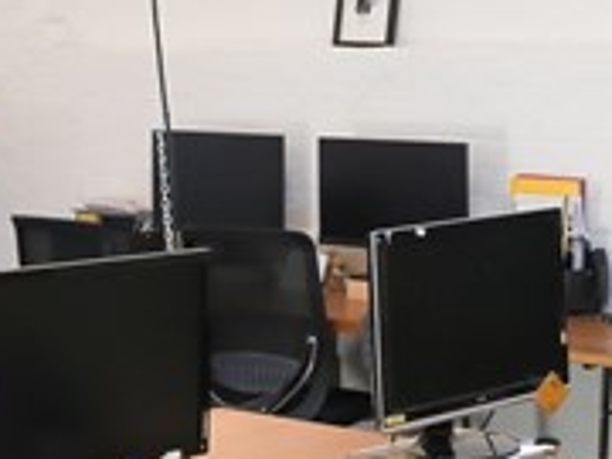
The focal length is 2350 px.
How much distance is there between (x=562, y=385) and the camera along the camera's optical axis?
416 centimetres

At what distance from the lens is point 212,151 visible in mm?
7367

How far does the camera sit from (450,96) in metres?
6.92

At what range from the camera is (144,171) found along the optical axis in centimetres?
780

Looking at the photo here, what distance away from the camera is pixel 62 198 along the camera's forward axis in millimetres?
8094

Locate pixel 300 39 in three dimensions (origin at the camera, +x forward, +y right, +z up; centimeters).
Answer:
(735, -2, 59)

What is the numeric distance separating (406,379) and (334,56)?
356cm

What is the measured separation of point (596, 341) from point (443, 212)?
89 centimetres

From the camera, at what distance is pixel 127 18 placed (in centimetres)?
786

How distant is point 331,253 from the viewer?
276 inches

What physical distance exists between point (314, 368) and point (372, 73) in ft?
4.33

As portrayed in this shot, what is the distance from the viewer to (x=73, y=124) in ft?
26.4

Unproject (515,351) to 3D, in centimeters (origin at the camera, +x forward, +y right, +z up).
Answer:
(405, 36, -21)

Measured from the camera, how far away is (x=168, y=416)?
3.48 meters

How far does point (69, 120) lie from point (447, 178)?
70.2 inches

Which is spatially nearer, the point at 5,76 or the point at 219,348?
the point at 219,348

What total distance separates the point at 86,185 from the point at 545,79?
1.96m

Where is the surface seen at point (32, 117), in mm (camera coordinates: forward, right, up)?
(8182, -955, 393)

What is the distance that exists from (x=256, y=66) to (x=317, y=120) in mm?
308
